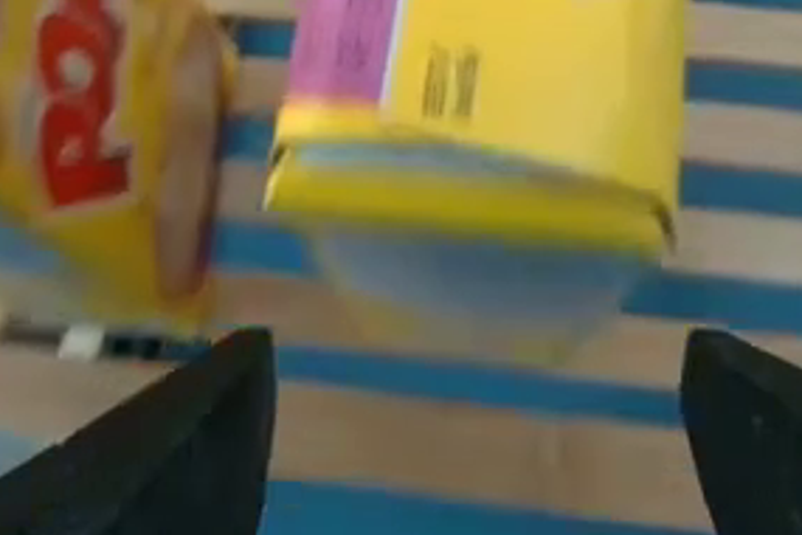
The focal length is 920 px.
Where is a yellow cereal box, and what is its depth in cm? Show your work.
Pixel: (476, 161)
Edge pixels: (306, 0), (683, 27)
Span in pixels = √((683 − 306)² + (27 − 0)²) = 378 px
Physical span ≈ 4.0 cm
Distance from the camera = focal length × physical span ÷ span in pixels = 920 × 4.0 ÷ 378 = 9.7 cm
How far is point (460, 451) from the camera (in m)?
0.198
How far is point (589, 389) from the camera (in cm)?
22.4
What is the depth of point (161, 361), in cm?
21.2
